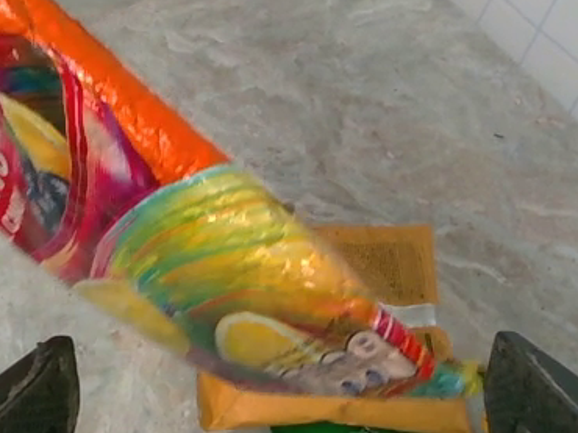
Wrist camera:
Is the red-yellow packet seen at (58, 146) left or right of the gripper, and by how much?
[A] 0.039 m to the left
[B] 0.039 m to the right
[A] 0.039 m to the left
How much more forward travel do the fingers need to be level with the red-yellow packet seen at (58, 146)?
[A] 0.011 m
[B] 0.051 m
[C] 0.024 m
[C] 0.024 m
For alignment with the red-yellow packet seen at (58, 146), how much vertical motion in the tool frame does the gripper need?
[A] 0.026 m down
[B] 0.026 m up
[B] 0.026 m up
